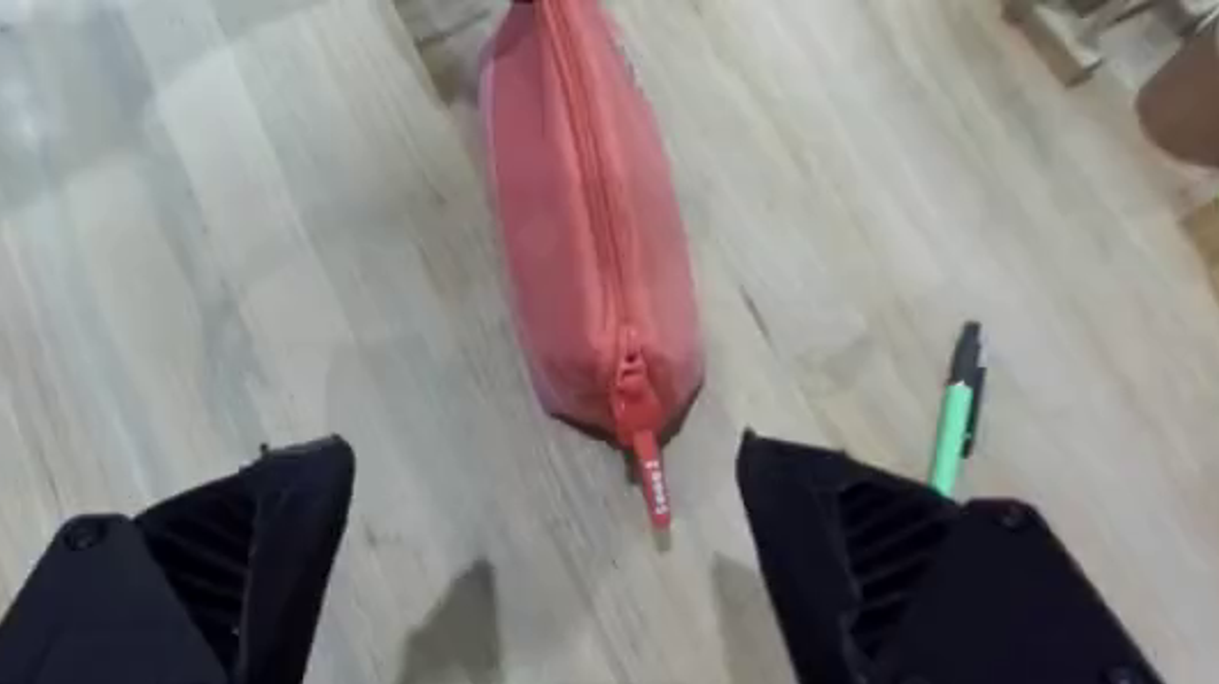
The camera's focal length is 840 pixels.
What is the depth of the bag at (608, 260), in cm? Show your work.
True size ≈ 7.6 cm
Opposite edges: (513, 278), (684, 247)
Apparent size = sqrt((684 - 513)^2 + (278 - 247)^2) = 174 px
Depth = focal length * true size / apparent size = 840 * 7.6 / 174 = 36.7 cm
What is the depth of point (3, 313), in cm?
42.2
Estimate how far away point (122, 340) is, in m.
0.415
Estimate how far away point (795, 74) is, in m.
0.439
